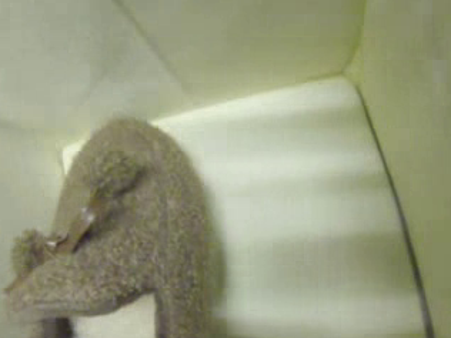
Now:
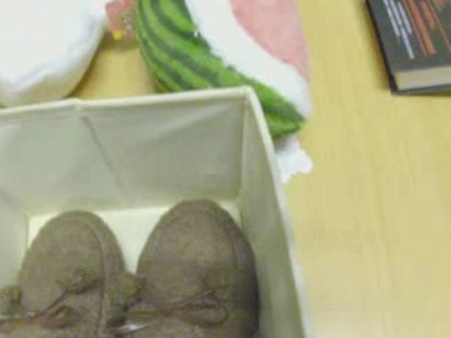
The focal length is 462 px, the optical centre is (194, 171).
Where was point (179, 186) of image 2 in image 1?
[269, 58]
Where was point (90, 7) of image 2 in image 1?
out of view
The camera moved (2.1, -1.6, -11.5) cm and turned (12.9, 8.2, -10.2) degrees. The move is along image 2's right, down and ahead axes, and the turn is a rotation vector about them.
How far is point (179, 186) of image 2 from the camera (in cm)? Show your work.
In image 1: (269, 58)
Lens distortion: too large to triangulate
Estimated depth ≈ 33.3 cm
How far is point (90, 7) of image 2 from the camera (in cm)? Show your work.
In image 1: out of view, so can't triangulate
Estimated depth ≈ 43.2 cm
